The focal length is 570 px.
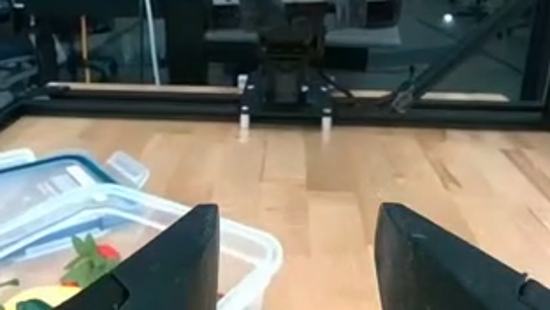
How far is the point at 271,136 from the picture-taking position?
710mm

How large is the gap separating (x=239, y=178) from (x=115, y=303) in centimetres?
52.1

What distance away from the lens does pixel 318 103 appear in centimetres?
75.2

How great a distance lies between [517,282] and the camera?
0.245 feet

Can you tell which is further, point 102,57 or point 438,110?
point 102,57

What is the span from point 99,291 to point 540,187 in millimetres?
602

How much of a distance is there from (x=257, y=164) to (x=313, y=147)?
0.09 meters

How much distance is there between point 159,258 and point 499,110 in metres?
0.78

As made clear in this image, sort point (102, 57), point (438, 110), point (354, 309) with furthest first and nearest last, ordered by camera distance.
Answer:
point (102, 57) → point (438, 110) → point (354, 309)

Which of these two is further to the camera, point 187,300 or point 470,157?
point 470,157

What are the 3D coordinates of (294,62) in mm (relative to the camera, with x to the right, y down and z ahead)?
(24, -119, 733)

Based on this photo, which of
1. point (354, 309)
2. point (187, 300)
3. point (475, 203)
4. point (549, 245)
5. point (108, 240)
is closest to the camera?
point (187, 300)

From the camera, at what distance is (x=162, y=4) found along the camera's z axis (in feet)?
3.35

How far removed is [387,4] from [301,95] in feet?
0.76

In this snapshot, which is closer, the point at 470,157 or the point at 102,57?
the point at 470,157

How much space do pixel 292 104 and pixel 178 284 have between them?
686 mm

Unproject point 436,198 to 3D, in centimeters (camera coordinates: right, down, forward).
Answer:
(15.7, 4.1, 56.4)

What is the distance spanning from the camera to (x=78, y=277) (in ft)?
1.12

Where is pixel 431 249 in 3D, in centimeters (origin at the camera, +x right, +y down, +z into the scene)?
(2.3, 1.4, 8.5)

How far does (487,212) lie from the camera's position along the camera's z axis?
1.771ft

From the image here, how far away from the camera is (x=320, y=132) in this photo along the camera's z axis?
730 millimetres

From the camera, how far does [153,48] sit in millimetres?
1045

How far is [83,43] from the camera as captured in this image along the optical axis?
2.49 metres
